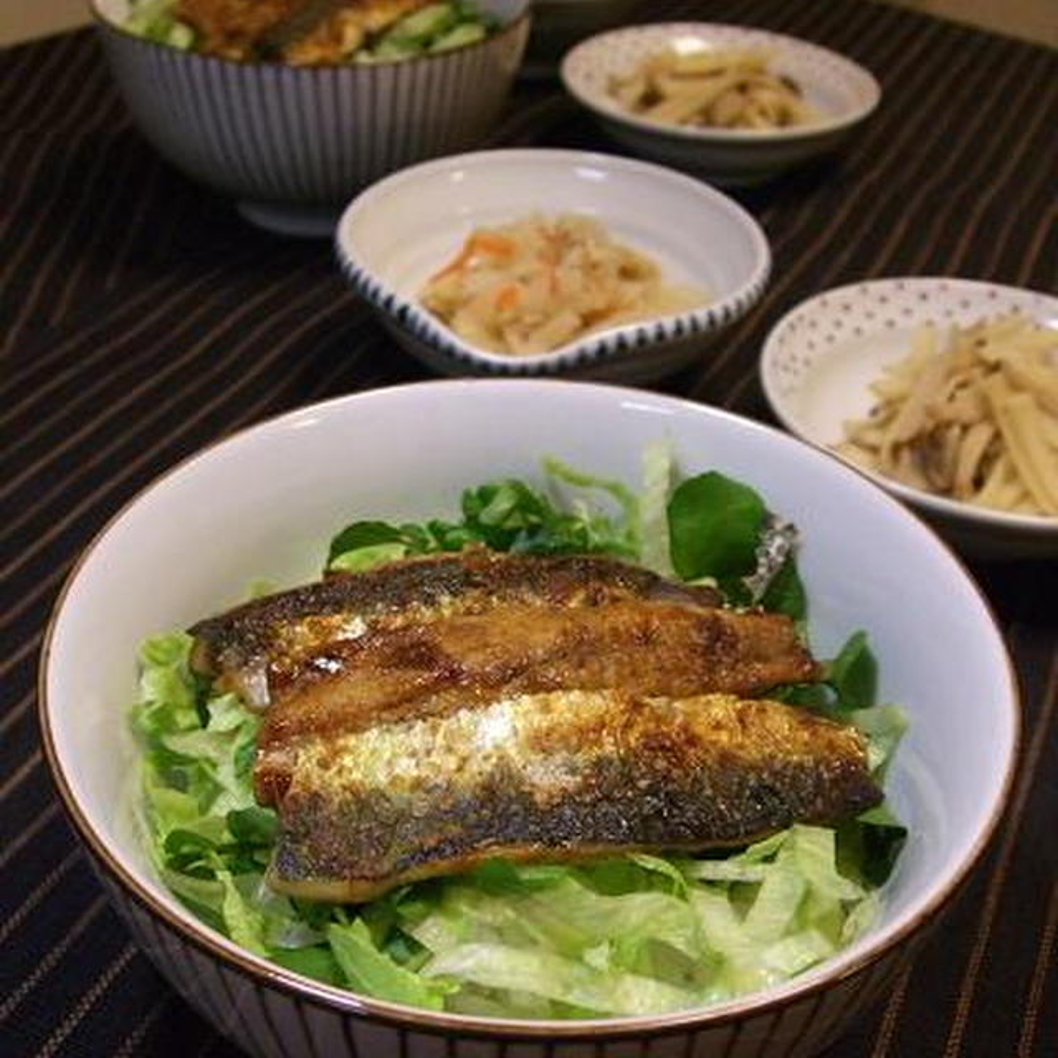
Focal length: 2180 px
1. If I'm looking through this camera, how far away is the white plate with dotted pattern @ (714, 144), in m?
approx. 0.604 m
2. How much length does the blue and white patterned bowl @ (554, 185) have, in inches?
approx. 4.3 in
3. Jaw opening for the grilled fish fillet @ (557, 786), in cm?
approx. 2.6 cm
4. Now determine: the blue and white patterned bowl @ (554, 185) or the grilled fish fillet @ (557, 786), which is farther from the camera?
the blue and white patterned bowl
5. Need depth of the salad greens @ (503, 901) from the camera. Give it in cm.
approx. 34.5 cm
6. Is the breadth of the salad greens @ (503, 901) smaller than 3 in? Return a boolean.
false
